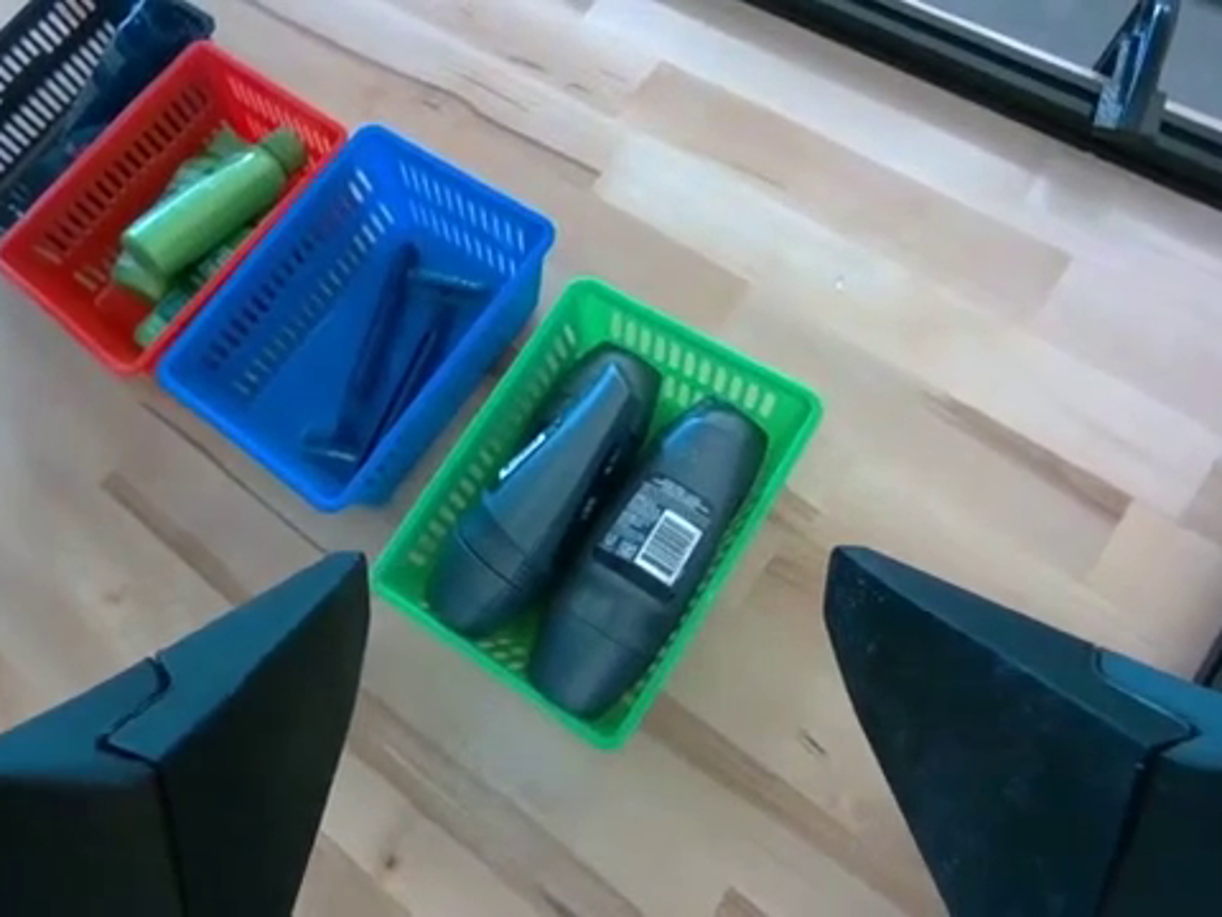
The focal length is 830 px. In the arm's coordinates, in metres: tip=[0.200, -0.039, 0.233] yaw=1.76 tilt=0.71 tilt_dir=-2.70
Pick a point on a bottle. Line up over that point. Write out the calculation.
Bottle: at (635, 574)
Where the gripper would land: (693, 691)
Gap right in the image: about -0.016 m
Gap up in the image: about 0.036 m
Image right, in the arm's axes = (cos(yaw), sin(yaw)) = (cos(1.76), sin(1.76)) = (-0.188, 0.982)
Image up, in the arm's axes = (-sin(yaw), cos(yaw)) = (-0.982, -0.188)
Move = gap right * image right + gap up * image up = -0.016 * (-0.188, 0.982) + 0.036 * (-0.982, -0.188) = (-0.032, -0.022) m
Target = tip + move = (0.200, -0.039) + (-0.032, -0.022) = (0.168, -0.061) m
Distance to move = sqrt((-0.032)^2 + (-0.022)^2) = 0.039 m
Lined up to begin with (within 0.02 m)? 0.039 >= 0.02, so no
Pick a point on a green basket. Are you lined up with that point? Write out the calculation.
Green basket: at (596, 317)
Where the gripper would land: (693, 691)
Gap right in the image: about -0.030 m
Gap up in the image: about 0.149 m
Image right, in the arm's axes = (cos(yaw), sin(yaw)) = (cos(1.76), sin(1.76)) = (-0.188, 0.982)
Image up, in the arm's axes = (-sin(yaw), cos(yaw)) = (-0.982, -0.188)
Move = gap right * image right + gap up * image up = -0.030 * (-0.188, 0.982) + 0.149 * (-0.982, -0.188) = (-0.141, -0.057) m
Target = tip + move = (0.200, -0.039) + (-0.141, -0.057) = (0.059, -0.096) m
Distance to move = sqrt((-0.141)^2 + (-0.057)^2) = 0.152 m
Lined up (within 0.02 m)? 0.152 >= 0.02, so no
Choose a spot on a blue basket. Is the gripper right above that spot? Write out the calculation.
Blue basket: at (255, 368)
Where the gripper would land: (693, 691)
Gap right in the image: about -0.199 m
Gap up in the image: about 0.150 m
Image right, in the arm's axes = (cos(yaw), sin(yaw)) = (cos(1.76), sin(1.76)) = (-0.188, 0.982)
Image up, in the arm's axes = (-sin(yaw), cos(yaw)) = (-0.982, -0.188)
Move = gap right * image right + gap up * image up = -0.199 * (-0.188, 0.982) + 0.150 * (-0.982, -0.188) = (-0.110, -0.224) m
Target = tip + move = (0.200, -0.039) + (-0.110, -0.224) = (0.090, -0.263) m
Distance to move = sqrt((-0.110)^2 + (-0.224)^2) = 0.250 m
Lined up (within 0.02 m)? 0.250 >= 0.02, so no
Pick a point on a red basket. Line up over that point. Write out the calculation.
Red basket: at (212, 92)
Where the gripper would land: (693, 691)
Gap right in the image: about -0.232 m
Gap up in the image: about 0.303 m
Image right, in the arm's axes = (cos(yaw), sin(yaw)) = (cos(1.76), sin(1.76)) = (-0.188, 0.982)
Image up, in the arm's axes = (-sin(yaw), cos(yaw)) = (-0.982, -0.188)
Move = gap right * image right + gap up * image up = -0.232 * (-0.188, 0.982) + 0.303 * (-0.982, -0.188) = (-0.254, -0.285) m
Target = tip + move = (0.200, -0.039) + (-0.254, -0.285) = (-0.054, -0.324) m
Distance to move = sqrt((-0.254)^2 + (-0.285)^2) = 0.382 m
Lined up to begin with (within 0.02 m)? 0.382 >= 0.02, so no
